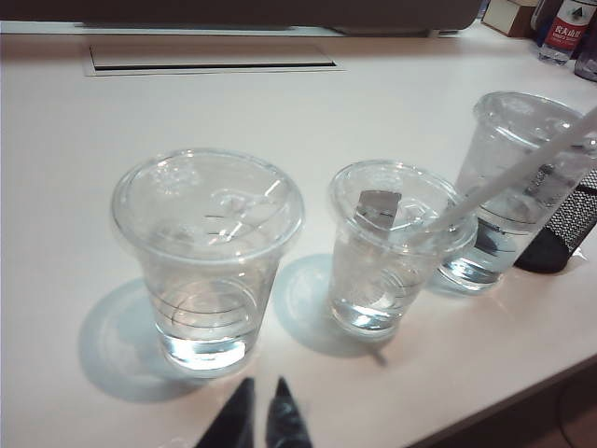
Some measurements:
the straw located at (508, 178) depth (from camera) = 22.3cm
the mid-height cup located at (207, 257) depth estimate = 19.2cm
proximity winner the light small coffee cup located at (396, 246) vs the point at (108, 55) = The light small coffee cup located at (396, 246)
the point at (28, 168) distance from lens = 40.1cm
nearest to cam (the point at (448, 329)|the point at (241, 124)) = The point at (448, 329)
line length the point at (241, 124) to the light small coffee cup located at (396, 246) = 34.7cm
